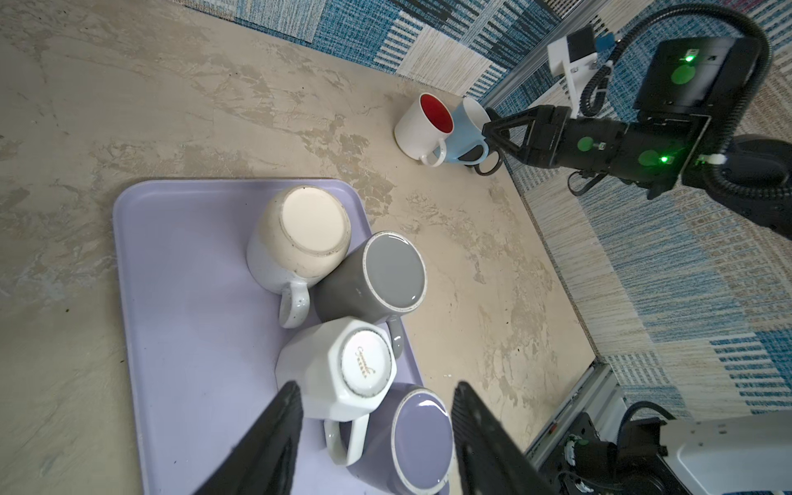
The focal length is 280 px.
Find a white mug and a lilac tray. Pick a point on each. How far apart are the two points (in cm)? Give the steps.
White mug: pixel (298, 246), depth ≈ 23.8 cm
Lilac tray: pixel (207, 337), depth ≈ 25.7 cm
Gap in the image plane ≈ 11.9 cm
Depth gap = 25.7 − 23.8 = 1.9 cm
Straight-line distance = √(gap in the image plane² + depth gap²) = √(11.9² + 1.9²) = 12.1 cm
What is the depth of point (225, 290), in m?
0.28
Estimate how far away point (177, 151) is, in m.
0.31
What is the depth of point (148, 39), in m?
0.34
